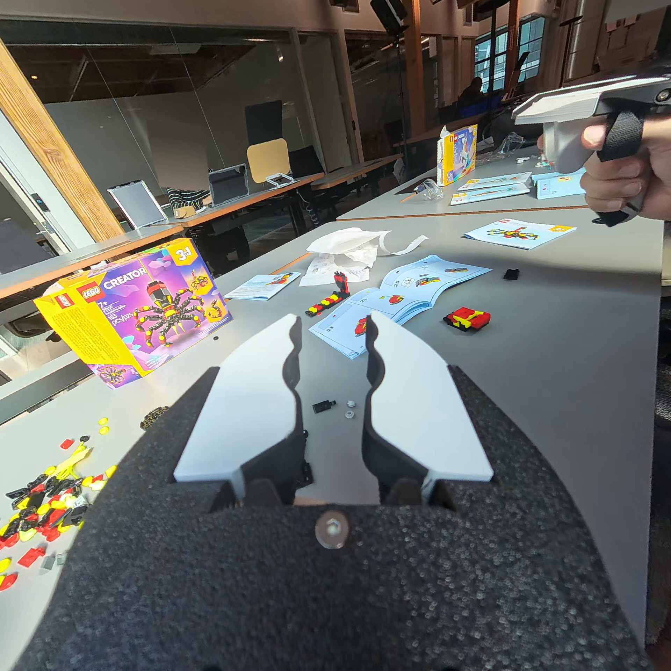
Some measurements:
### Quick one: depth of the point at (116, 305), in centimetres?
35.6cm or so.

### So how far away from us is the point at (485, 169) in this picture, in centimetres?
Close to 101.4cm.

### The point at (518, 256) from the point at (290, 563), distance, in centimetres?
50.4cm

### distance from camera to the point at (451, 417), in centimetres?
The camera is 7.5cm from the point at (451, 417).

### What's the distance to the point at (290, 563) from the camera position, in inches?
I'd say 1.8in.

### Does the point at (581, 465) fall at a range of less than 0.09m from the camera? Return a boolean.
false

